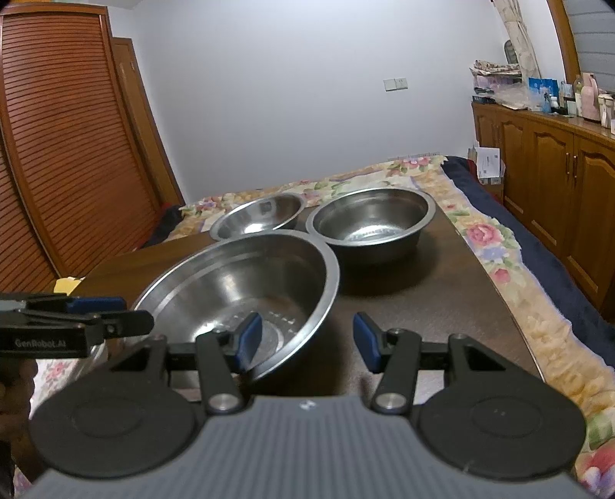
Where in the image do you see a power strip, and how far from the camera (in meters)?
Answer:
Not in this picture.
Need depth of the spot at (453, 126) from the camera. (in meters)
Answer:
1.79 m.
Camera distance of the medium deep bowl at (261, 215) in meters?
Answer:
0.40 m.
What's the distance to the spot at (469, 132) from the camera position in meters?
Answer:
1.79 m.
